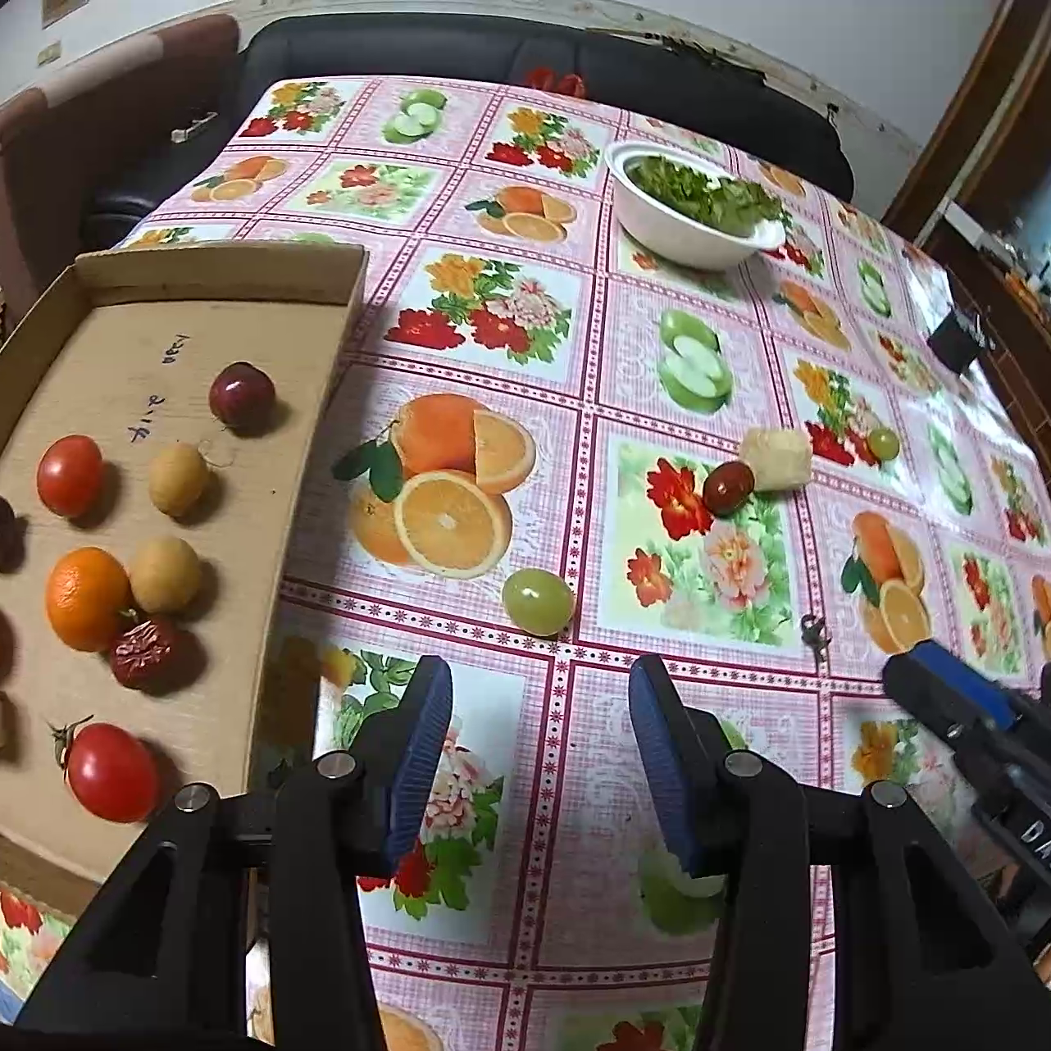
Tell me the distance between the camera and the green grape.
17.1 cm
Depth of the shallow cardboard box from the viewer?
20.6 cm
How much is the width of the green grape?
2.6 cm
